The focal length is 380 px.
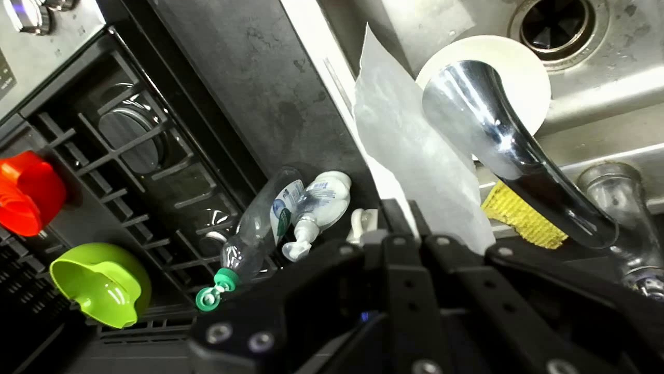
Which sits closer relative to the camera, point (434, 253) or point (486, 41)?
point (434, 253)

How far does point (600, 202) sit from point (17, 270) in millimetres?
1358

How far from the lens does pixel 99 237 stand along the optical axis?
2.512 ft

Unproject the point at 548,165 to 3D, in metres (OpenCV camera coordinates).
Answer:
(0.160, -0.016, 0.283)

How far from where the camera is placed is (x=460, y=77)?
0.954 feet

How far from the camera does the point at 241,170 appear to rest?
1.991 feet

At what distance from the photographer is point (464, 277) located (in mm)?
102

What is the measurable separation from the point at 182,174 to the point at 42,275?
733mm

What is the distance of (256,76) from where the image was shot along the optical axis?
1.779 feet

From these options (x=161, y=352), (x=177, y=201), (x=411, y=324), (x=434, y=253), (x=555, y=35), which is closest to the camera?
(x=411, y=324)

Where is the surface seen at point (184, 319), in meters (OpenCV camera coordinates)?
(-0.336, 0.299, 0.861)

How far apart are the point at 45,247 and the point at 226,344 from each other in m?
1.09

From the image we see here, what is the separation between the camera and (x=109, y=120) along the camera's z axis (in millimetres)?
577

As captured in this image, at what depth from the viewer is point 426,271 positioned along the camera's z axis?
0.338ft

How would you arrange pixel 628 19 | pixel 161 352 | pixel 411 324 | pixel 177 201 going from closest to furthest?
1. pixel 411 324
2. pixel 628 19
3. pixel 177 201
4. pixel 161 352

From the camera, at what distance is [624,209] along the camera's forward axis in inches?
16.06

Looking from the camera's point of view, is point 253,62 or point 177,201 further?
point 177,201

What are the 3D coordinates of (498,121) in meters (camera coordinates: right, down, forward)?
(0.123, -0.049, 0.284)

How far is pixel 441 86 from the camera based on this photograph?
0.972 feet

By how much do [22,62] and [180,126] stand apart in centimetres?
29.0

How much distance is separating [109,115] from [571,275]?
2.053 feet

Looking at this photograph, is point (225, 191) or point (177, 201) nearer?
point (225, 191)

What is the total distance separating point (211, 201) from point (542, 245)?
0.49 m
